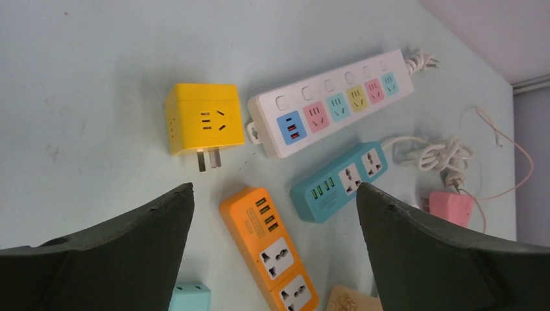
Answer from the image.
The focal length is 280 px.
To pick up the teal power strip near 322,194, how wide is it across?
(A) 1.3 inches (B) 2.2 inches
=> (B)
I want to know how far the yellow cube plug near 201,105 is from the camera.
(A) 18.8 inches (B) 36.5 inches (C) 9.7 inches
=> (C)
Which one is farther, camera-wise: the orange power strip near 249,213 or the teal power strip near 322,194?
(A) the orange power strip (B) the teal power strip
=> (B)
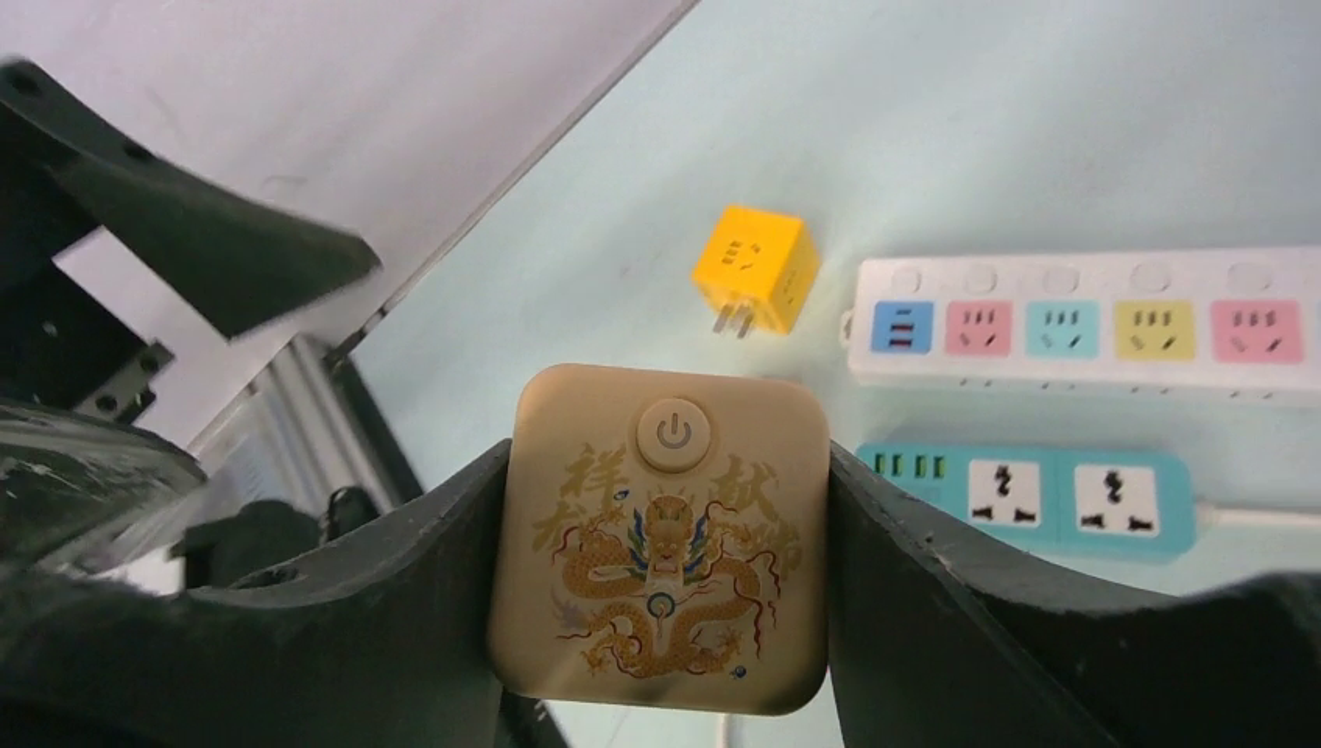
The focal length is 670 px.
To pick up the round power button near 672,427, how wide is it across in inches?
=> 0.5 inches
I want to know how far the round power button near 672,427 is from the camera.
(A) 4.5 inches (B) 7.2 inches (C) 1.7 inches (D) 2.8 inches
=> (A)
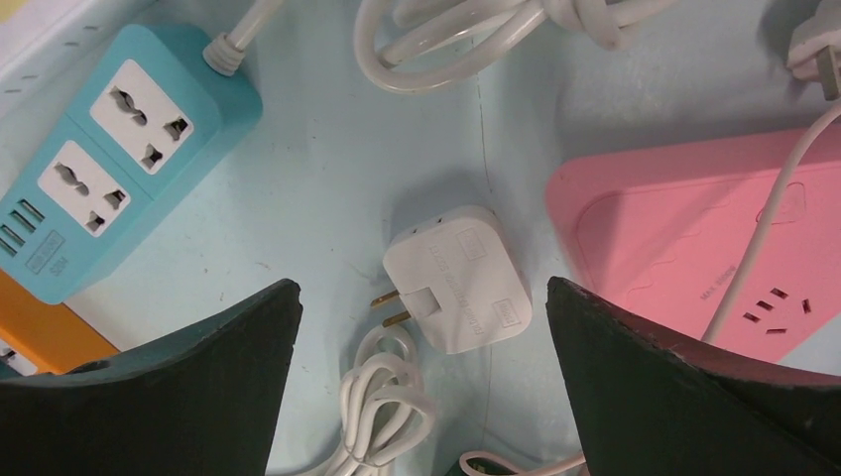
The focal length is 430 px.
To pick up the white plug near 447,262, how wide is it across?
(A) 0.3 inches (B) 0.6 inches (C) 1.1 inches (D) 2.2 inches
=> (D)
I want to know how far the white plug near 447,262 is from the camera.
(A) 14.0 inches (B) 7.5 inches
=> (B)
